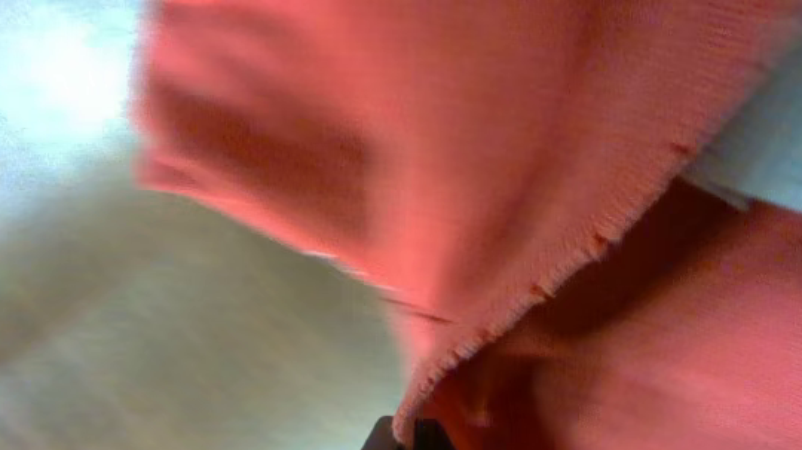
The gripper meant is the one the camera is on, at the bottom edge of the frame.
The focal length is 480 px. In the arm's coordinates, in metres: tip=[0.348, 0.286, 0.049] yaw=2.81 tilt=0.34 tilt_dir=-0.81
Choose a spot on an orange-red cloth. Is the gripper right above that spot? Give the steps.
Orange-red cloth: pixel (449, 140)
Going straight down, the gripper lands at: (445, 367)
Error right in the image ~ -0.002 m
Error up in the image ~ 0.056 m
Image right, in the arm's axes = (cos(yaw), sin(yaw)) = (cos(2.81), sin(2.81)) = (-0.946, 0.326)
Image up, in the arm's axes = (-sin(yaw), cos(yaw)) = (-0.326, -0.946)
Move = error right * image right + error up * image up = -0.002 * (-0.946, 0.326) + 0.056 * (-0.326, -0.946) = (-0.016, -0.054) m
Target = tip + move = (0.348, 0.286) + (-0.016, -0.054) = (0.332, 0.232) m
Distance to move = sqrt((-0.016)**2 + (-0.054)**2) = 0.056 m
Lined up (within 0.02 m)? 0.056 >= 0.02, so no
